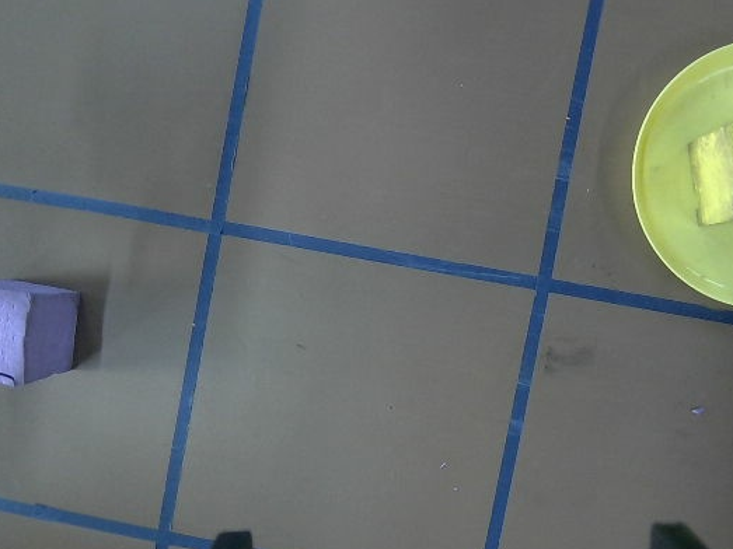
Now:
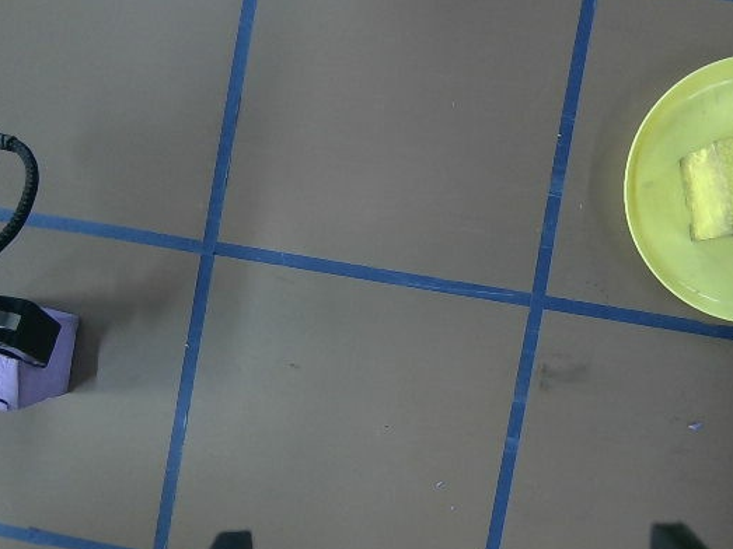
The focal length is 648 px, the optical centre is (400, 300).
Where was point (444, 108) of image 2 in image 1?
[453, 89]
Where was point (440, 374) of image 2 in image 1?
[445, 356]
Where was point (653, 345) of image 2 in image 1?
[658, 329]
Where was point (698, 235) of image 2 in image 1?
[705, 220]
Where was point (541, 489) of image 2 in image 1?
[544, 471]
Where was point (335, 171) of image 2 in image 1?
[343, 152]
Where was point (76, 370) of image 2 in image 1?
[80, 347]
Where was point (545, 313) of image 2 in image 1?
[551, 296]
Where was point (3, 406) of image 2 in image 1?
[9, 382]
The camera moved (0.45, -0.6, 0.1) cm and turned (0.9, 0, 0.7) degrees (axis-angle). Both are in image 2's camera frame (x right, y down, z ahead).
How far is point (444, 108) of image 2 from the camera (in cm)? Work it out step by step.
Match in image 1: (453, 89)
Lens distortion: small
With the camera's turn undone = (453, 89) rotated by (-0.9, 0, -0.7) degrees = (450, 100)
Shift in y = 100 − 108 = -8 px, too small to triangulate
Estimated depth ≈ 47.2 cm
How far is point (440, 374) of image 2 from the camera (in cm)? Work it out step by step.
Match in image 1: (445, 356)
Lens distortion: small
With the camera's turn undone = (445, 356) rotated by (-0.9, 0, -0.7) degrees = (446, 366)
Shift in y = 366 − 374 = -8 px, too small to triangulate
Estimated depth ≈ 47.7 cm
